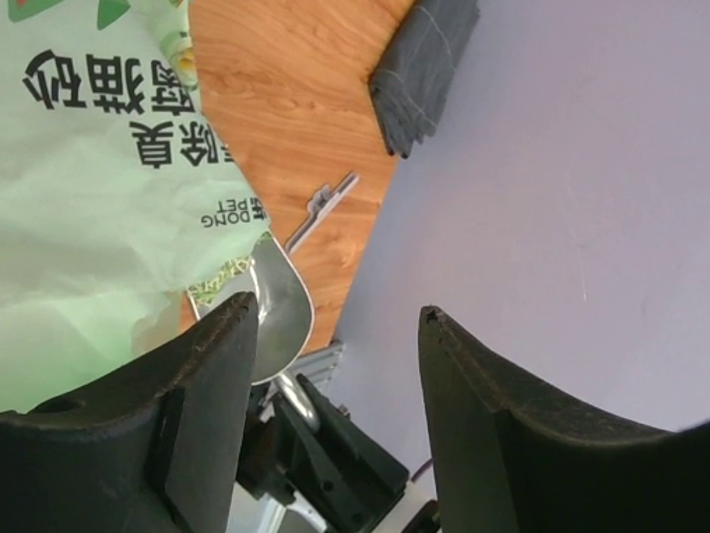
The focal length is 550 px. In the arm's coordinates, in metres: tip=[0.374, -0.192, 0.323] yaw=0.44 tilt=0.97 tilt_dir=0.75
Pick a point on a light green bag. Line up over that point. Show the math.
Light green bag: pixel (64, 189)
Going straight down, the gripper lands at: (43, 159)
Offset right in the picture ~ 0.003 m
Offset up in the picture ~ -0.013 m
Picture right, in the arm's axes = (cos(yaw), sin(yaw)) = (cos(0.44), sin(0.44)) = (0.905, 0.426)
Picture up, in the arm's axes = (-sin(yaw), cos(yaw)) = (-0.426, 0.905)
Move = offset right * picture right + offset up * picture up = 0.003 * (0.905, 0.426) + (-0.013) * (-0.426, 0.905) = (0.008, -0.010) m
Target = tip + move = (0.374, -0.192) + (0.008, -0.010) = (0.382, -0.202) m
Length of the move = sqrt(0.008**2 + (-0.010)**2) = 0.013 m
Lined up before the move (within 0.02 m)? 0.013 < 0.02, so yes
